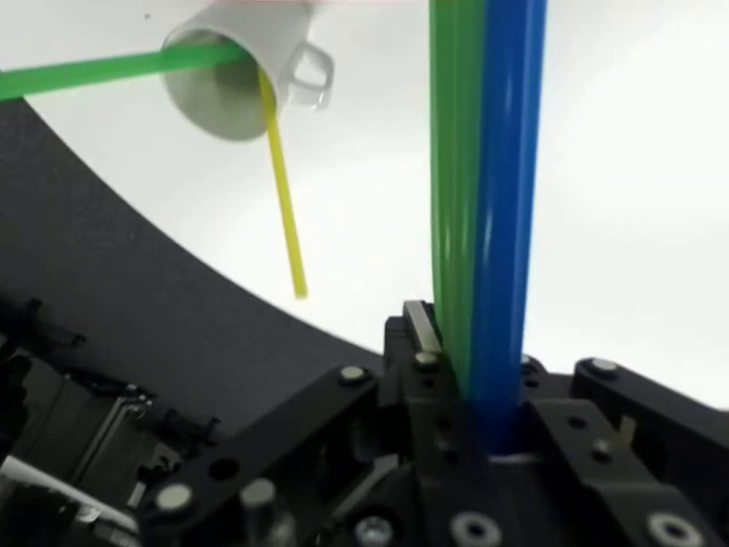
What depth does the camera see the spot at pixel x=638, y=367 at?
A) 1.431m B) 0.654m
B
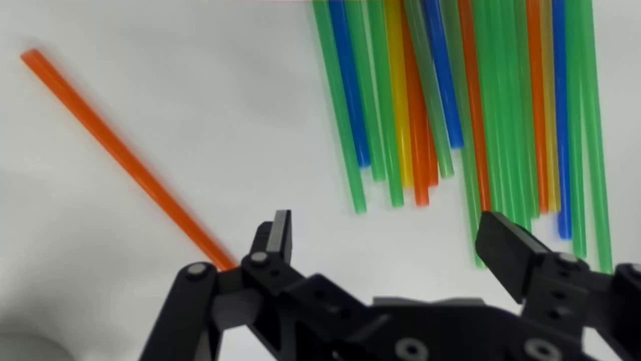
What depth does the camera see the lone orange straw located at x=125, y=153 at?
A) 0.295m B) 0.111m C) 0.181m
C
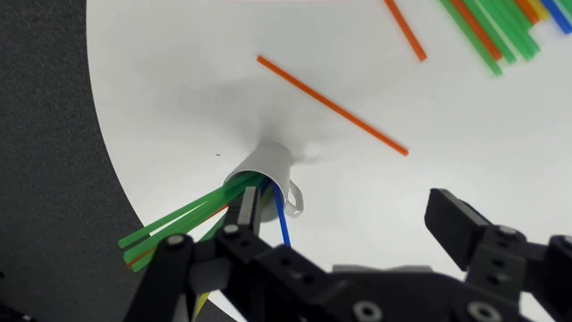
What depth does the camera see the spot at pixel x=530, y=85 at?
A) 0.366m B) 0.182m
A
